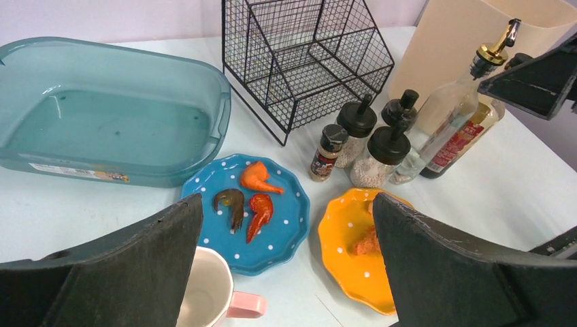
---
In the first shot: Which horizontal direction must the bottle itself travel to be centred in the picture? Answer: left
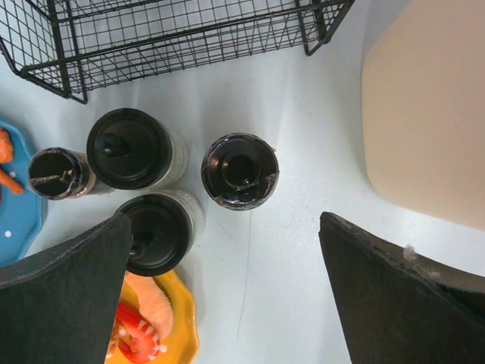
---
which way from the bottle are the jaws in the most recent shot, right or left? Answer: right
